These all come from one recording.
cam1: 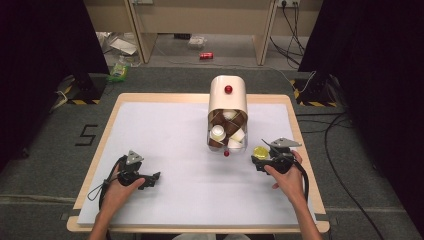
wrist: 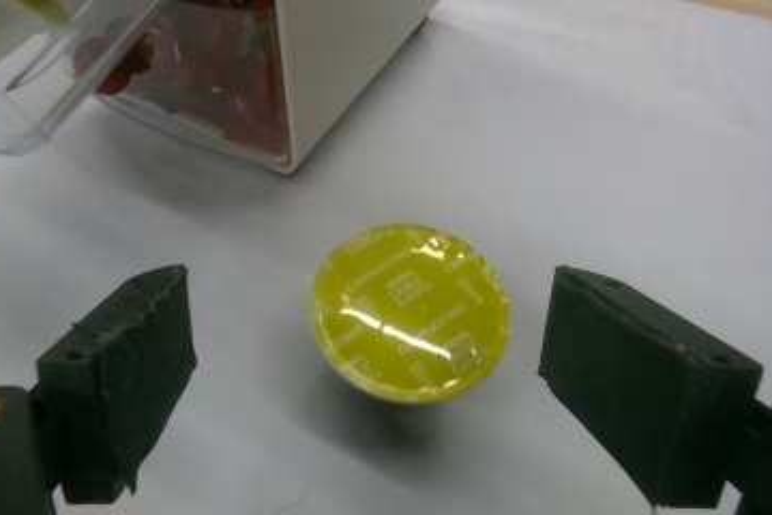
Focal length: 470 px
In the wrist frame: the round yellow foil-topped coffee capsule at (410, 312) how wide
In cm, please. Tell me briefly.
Somewhere near 5.2 centimeters.
